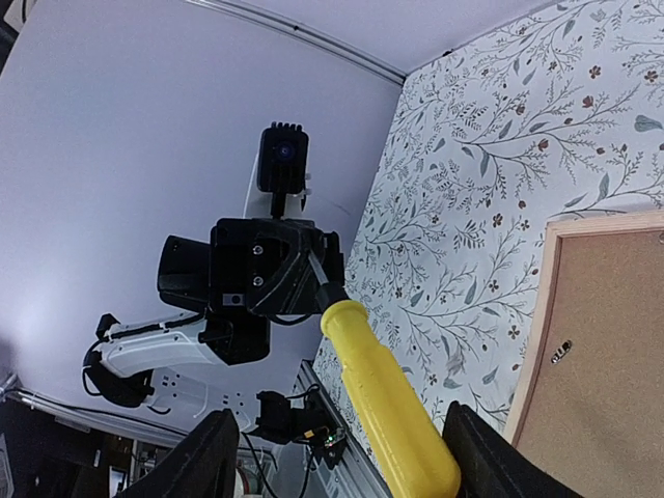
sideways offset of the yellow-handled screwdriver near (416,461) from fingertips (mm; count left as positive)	-19
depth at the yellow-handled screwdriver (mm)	76
